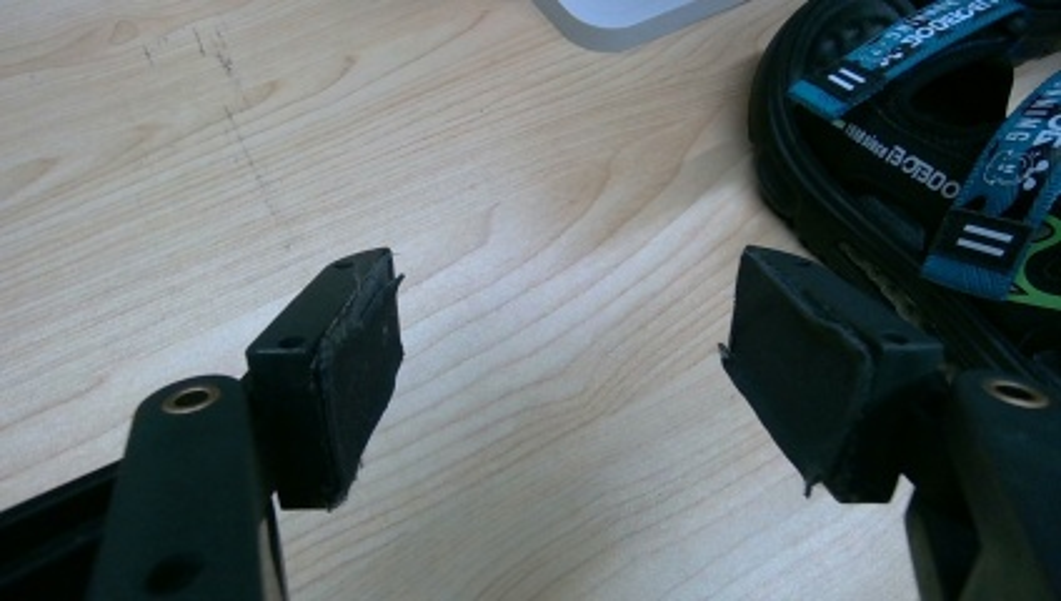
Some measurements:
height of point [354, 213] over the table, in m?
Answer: 0.000m.
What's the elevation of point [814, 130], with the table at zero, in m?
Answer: 0.031m.
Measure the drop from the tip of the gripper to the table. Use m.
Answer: 0.071m.
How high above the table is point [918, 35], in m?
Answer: 0.057m.
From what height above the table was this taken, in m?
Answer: 0.166m.
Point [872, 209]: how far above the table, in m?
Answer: 0.028m.
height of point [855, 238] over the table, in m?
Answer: 0.021m.
